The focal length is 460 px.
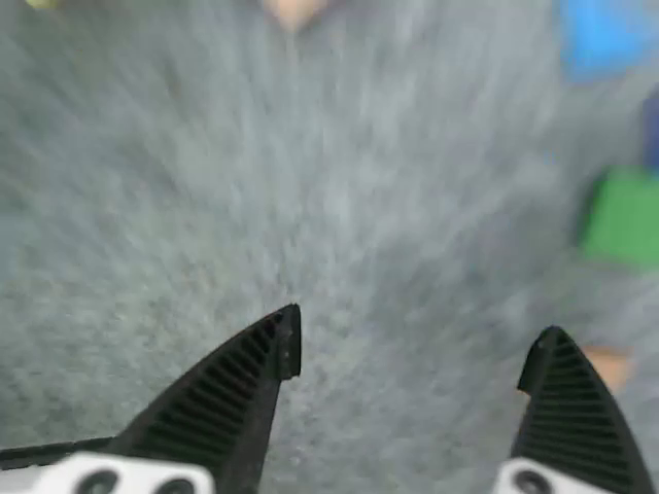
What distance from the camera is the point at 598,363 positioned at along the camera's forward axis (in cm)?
19.4

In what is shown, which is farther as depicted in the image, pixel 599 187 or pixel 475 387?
pixel 475 387

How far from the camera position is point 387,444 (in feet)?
0.673

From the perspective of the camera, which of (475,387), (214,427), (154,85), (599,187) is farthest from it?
(475,387)

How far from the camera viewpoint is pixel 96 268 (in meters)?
0.171

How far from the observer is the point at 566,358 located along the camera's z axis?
10.5 centimetres

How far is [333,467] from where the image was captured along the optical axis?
0.205 m

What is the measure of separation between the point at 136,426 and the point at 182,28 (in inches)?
5.14

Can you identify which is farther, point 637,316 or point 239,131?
point 637,316

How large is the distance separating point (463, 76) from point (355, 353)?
0.381 ft

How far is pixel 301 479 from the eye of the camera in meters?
0.204

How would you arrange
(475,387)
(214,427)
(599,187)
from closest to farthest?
(214,427) < (599,187) < (475,387)

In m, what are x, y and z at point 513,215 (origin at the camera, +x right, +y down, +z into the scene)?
(0.069, -0.013, 0.187)

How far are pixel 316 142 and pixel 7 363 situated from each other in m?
0.143

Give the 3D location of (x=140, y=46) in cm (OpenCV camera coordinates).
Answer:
(-6.7, -6.7, 15.6)

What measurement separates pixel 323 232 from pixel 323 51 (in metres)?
0.065

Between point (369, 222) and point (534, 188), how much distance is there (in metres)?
0.068

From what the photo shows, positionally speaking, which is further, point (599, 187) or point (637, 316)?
point (637, 316)

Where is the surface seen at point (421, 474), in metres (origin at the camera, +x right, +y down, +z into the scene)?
(0.037, 0.103, 0.212)

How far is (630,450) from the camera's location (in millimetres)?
80

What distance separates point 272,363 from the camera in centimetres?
10.6

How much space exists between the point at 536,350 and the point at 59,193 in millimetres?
160

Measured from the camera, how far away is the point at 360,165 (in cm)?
17.5
